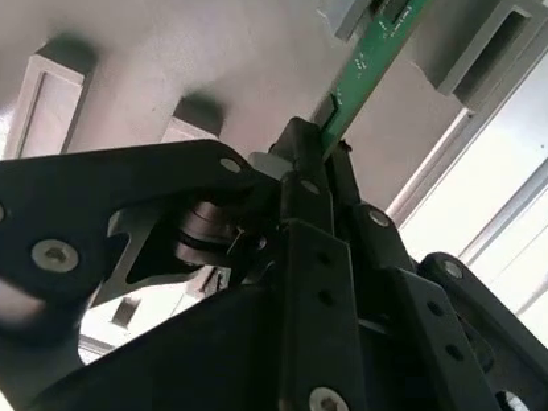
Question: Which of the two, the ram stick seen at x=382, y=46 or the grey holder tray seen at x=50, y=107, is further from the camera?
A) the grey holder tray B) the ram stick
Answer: A) the grey holder tray

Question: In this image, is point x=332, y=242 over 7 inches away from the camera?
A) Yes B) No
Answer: B) No

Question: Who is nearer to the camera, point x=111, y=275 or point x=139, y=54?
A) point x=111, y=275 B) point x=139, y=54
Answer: A) point x=111, y=275

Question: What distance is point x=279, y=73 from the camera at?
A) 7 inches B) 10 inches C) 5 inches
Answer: A) 7 inches

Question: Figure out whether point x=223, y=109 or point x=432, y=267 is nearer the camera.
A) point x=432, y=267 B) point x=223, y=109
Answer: A) point x=432, y=267

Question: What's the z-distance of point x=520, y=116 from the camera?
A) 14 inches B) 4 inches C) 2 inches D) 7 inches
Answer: D) 7 inches

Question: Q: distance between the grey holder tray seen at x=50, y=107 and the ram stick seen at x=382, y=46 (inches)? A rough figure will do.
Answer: 4 inches

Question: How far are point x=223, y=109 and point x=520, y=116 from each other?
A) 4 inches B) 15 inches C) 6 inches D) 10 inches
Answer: A) 4 inches

